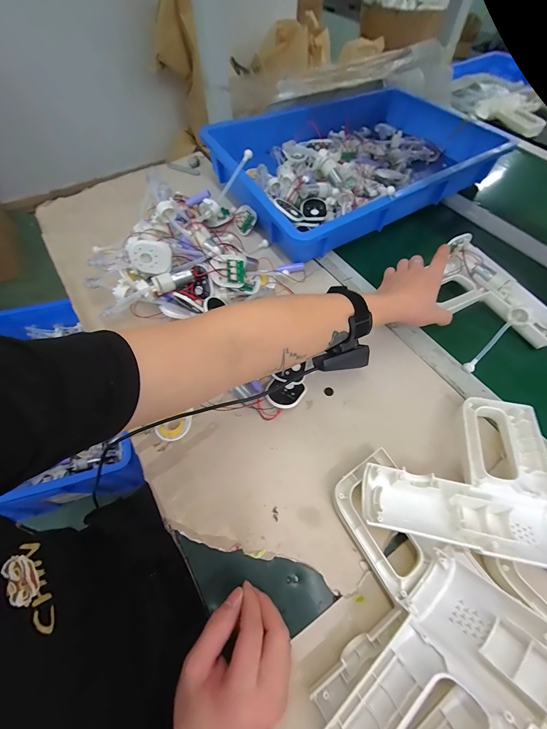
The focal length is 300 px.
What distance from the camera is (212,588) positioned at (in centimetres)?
31.4

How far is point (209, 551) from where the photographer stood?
33.2 cm

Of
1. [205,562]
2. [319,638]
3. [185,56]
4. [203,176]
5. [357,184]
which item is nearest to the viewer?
[319,638]

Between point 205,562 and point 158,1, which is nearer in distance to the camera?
point 205,562

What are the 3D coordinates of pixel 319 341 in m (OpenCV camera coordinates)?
(0.049, -0.024, 0.314)

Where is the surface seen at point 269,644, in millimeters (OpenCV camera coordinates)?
(-3, 236, 252)

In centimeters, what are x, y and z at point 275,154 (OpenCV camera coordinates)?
(0.6, -51.0, 72.2)

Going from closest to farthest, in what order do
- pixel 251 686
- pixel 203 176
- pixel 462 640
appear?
pixel 251 686, pixel 462 640, pixel 203 176

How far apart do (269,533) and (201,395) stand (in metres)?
0.192

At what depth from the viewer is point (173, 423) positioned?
1.298 ft

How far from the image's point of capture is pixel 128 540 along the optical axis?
401 mm

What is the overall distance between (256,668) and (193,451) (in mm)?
219

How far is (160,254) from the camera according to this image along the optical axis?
0.444 metres

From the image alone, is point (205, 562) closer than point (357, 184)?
Yes

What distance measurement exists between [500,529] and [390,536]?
0.109 meters

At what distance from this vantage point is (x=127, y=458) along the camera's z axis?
2.128 ft

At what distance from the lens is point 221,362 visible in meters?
0.249

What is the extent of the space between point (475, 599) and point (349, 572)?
11.2cm

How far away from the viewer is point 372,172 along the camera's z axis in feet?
2.132

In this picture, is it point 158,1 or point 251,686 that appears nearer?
point 251,686

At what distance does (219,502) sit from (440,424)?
30.2cm

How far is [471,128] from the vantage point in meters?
0.717

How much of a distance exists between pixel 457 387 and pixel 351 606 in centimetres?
30.4
